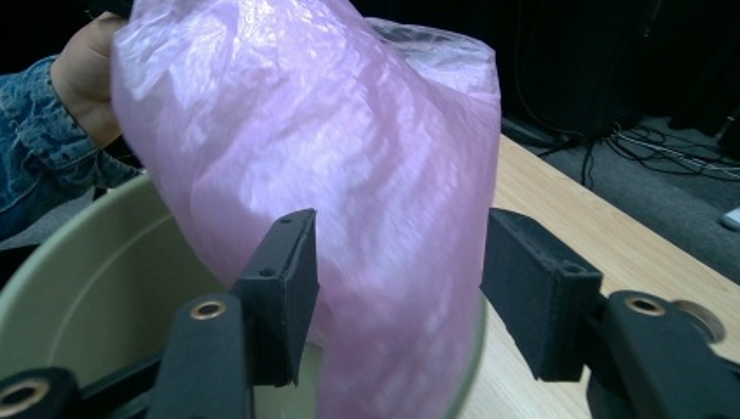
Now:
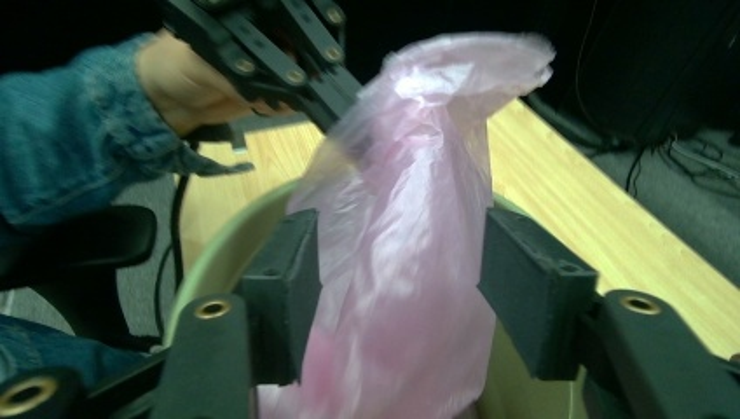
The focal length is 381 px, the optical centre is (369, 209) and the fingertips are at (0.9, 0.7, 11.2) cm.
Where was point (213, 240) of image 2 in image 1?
[55, 235]
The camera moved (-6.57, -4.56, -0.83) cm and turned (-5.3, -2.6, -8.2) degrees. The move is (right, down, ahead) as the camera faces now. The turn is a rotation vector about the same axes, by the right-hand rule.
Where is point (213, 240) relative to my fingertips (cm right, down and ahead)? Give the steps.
In image 1: (55, 235)
Lens distortion: small
With the camera's turn undone = (55, 235) rotated by (5.3, 2.6, 8.2) degrees = (84, 157)
Shift in x = 84 - 213 = -129 px
Pixels from centre = 84 - 369 = -285 px
Depth = (focal length · move right - pixels from centre · move ahead) / shift = (381 · (-6.57) - (-285) · (-0.83)) / (-129) = (-2503.17 - 236.55) / (-129) = -2739.72 / (-129) = 21.2 cm
Right of the camera = (x - centre x) · depth / focal length = (213 - 369) · 21.2 / 381 = -8.7 cm
Down from the camera = (y - centre y) · depth / focal length = (240 - 209) · 21.2 / 381 = 1.7 cm
From the fingertips = (right, down, depth) - fingertips = (-8.7, 1.7, 21.2) - (0.9, 0.7, 11.2) = (-9.6, 1.0, 10.0) cm
Between the fingers? no
